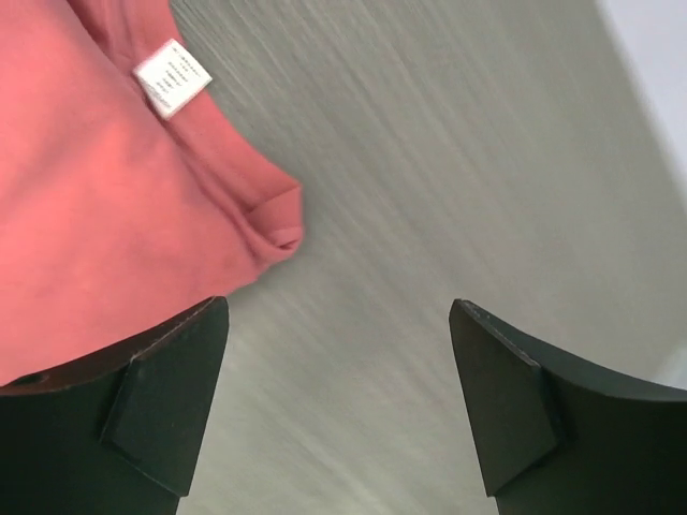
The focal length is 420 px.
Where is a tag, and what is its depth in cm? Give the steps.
Pixel: (170, 75)
Endpoints: (148, 95), (194, 58)
Apparent size = √((194 − 148)² + (95 − 58)²) = 59 px
True size ≈ 3.2 cm
Depth = focal length × true size ÷ apparent size = 420 × 3.2 ÷ 59 = 22.8 cm
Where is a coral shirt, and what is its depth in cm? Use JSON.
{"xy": [136, 215], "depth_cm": 21.7}
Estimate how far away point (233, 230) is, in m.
0.234
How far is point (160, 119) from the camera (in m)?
0.224
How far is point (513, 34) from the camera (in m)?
0.318
